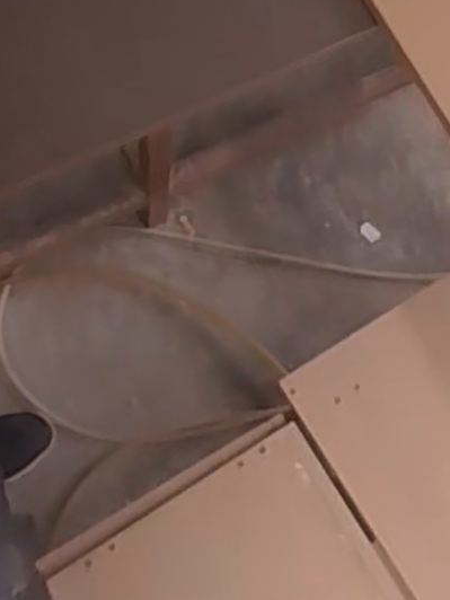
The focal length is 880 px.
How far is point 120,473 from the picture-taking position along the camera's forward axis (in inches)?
55.64

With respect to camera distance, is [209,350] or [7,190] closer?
[7,190]

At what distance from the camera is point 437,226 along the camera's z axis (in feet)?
5.031

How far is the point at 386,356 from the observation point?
3.701 ft

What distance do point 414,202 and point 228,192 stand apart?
33.0cm

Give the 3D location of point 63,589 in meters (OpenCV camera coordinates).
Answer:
(-0.183, 0.323, 1.046)

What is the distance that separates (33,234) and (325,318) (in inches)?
19.89

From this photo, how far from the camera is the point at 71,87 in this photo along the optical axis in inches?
35.47

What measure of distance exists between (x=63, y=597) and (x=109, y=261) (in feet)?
1.980

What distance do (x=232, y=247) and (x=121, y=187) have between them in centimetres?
24.2

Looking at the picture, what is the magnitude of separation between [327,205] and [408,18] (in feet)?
1.161

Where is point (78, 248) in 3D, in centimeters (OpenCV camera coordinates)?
(-25.1, -8.9, 150.6)

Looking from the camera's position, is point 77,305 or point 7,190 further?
point 77,305

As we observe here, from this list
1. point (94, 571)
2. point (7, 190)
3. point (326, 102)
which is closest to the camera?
point (7, 190)

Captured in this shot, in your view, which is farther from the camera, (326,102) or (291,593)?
(326,102)

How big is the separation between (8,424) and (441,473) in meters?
0.654

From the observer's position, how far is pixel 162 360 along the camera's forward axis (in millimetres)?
1458

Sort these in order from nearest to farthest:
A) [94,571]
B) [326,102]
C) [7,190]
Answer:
[7,190], [94,571], [326,102]

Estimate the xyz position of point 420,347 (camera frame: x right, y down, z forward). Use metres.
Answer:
(0.248, 0.058, 1.135)

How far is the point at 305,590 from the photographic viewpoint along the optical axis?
106.1cm

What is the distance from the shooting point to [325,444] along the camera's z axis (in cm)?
111.4

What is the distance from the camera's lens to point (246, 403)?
1.435 m

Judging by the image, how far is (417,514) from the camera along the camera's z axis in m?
1.088
